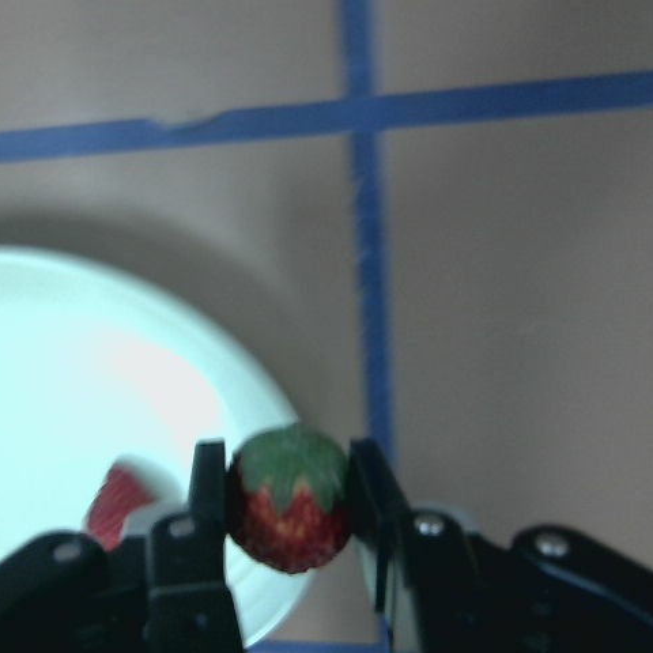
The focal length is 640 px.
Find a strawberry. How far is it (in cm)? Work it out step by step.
Pixel: (289, 472)
Edges: (284, 428), (289, 573)
Apparent size = √((289 - 284)² + (573 - 428)²) = 145 px
Physical size ≈ 3.1 cm
Depth = focal length × physical size / apparent size = 640 × 3.1 / 145 = 13.7 cm
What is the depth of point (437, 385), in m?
0.218
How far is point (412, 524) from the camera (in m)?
0.113
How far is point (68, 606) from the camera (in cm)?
9.8
